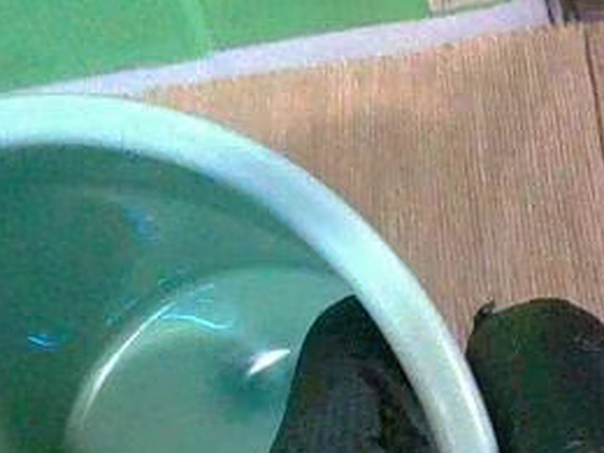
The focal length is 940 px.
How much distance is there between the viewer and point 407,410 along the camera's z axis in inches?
2.73

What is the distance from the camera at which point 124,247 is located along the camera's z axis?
0.394 feet

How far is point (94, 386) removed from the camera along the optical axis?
13.8 cm

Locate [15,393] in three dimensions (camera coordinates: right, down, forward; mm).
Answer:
(-37, 22, 126)

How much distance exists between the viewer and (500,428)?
7.1 centimetres

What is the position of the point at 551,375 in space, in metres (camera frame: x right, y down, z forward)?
(0.019, 0.011, 0.071)

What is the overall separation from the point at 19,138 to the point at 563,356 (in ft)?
0.151

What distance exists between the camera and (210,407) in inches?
5.31

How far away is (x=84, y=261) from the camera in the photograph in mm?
119

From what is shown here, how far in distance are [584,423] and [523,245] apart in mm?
180

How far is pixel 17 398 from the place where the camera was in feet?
0.417

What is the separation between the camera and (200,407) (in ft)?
0.444

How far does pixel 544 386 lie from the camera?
0.070m

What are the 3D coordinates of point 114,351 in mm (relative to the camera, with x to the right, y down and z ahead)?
(-27, 18, 138)
